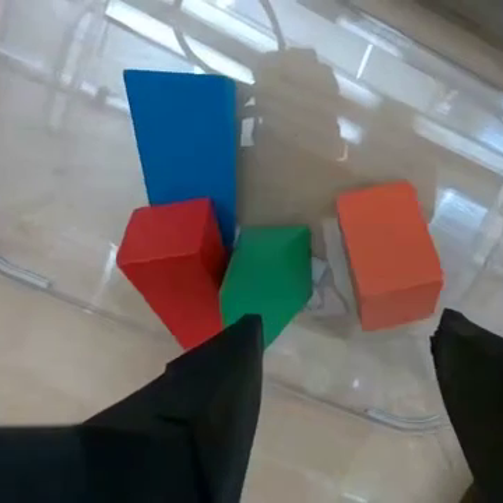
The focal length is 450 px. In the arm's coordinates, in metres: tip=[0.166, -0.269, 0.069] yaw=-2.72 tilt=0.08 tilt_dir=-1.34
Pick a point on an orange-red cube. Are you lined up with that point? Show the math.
Orange-red cube: pixel (391, 250)
Spot straight below the gripper: (329, 246)
Gap right in the image ≈ 0.019 m
Gap up in the image ≈ 0.008 m
Image right, in the arm's axes = (cos(yaw), sin(yaw)) = (cos(-2.72), sin(-2.72)) = (-0.912, -0.409)
Image up, in the arm's axes = (-sin(yaw), cos(yaw)) = (0.409, -0.912)
Move = gap right × image right + gap up × image up = 0.019 × (-0.912, -0.409) + 0.008 × (0.409, -0.912) = (-0.014, -0.015) m
New position = tip + move = (0.166, -0.269) + (-0.014, -0.015) = (0.152, -0.284) m
Length of the move = √((-0.014)² + (-0.015)²) = 0.021 m
Lined up (within 0.02 m)? 0.021 ≥ 0.02, so no
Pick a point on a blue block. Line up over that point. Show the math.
Blue block: pixel (180, 102)
Spot straight below the gripper: (329, 246)
Gap right in the image ≈ -0.050 m
Gap up in the image ≈ 0.055 m
Image right, in the arm's axes = (cos(yaw), sin(yaw)) = (cos(-2.72), sin(-2.72)) = (-0.912, -0.409)
Image up, in the arm's axes = (-sin(yaw), cos(yaw)) = (0.409, -0.912)
Move = gap right × image right + gap up × image up = -0.050 × (-0.912, -0.409) + 0.055 × (0.409, -0.912) = (0.068, -0.030) m
New position = tip + move = (0.166, -0.269) + (0.068, -0.030) = (0.234, -0.299) m
Length of the move = √(0.068² + (-0.030)²) = 0.074 m
Lined up to begin with (within 0.02 m)? 0.074 ≥ 0.02, so no
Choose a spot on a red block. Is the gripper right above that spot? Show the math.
Red block: pixel (171, 256)
Spot straight below the gripper: (329, 246)
Gap right in the image ≈ -0.052 m
Gap up in the image ≈ 0.009 m (measured parallel to the ground, though from here the point appears below the landing spot)
Image right, in the arm's axes = (cos(yaw), sin(yaw)) = (cos(-2.72), sin(-2.72)) = (-0.912, -0.409)
Image up, in the arm's axes = (-sin(yaw), cos(yaw)) = (0.409, -0.912)
Move = gap right × image right + gap up × image up = -0.052 × (-0.912, -0.409) + 0.009 × (0.409, -0.912) = (0.051, 0.013) m
New position = tip + move = (0.166, -0.269) + (0.051, 0.013) = (0.217, -0.256) m
Length of the move = √(0.051² + 0.013²) = 0.053 m
Lined up (within 0.02 m)? 0.053 ≥ 0.02, so no
